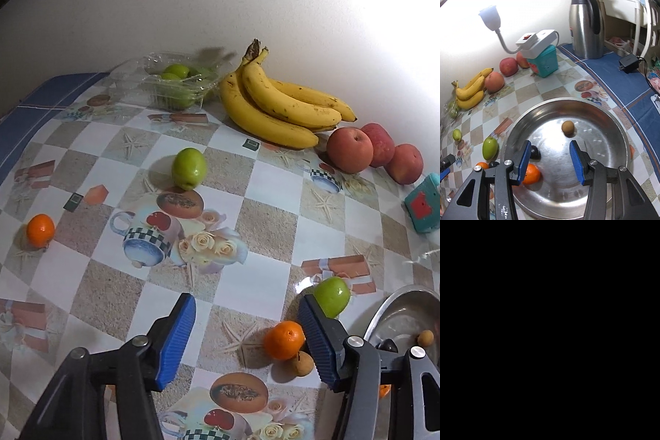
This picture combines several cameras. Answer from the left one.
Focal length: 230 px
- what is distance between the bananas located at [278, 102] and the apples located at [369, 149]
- 0.150 m
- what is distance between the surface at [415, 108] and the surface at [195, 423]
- 0.589 m
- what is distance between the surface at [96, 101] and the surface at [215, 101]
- 0.228 m
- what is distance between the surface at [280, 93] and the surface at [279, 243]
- 0.207 m
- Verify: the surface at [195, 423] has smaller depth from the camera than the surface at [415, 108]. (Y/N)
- Y
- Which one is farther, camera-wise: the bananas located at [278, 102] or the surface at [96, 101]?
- The surface at [96, 101]
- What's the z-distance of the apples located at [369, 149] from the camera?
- 0.265 m
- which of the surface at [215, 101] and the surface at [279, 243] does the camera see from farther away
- The surface at [215, 101]
